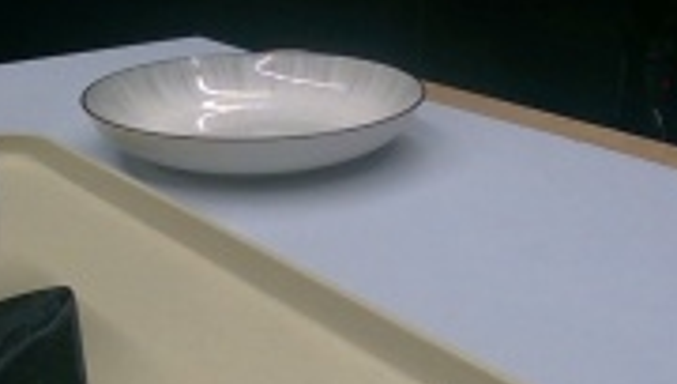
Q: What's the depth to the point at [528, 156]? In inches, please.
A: about 17.2 inches
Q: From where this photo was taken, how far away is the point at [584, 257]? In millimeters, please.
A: about 322 millimeters
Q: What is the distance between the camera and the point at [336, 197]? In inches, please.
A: about 15.0 inches
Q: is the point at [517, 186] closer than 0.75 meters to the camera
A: yes
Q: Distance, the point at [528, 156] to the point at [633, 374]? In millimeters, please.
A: about 206 millimeters
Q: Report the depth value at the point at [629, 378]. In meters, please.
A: about 0.243 meters
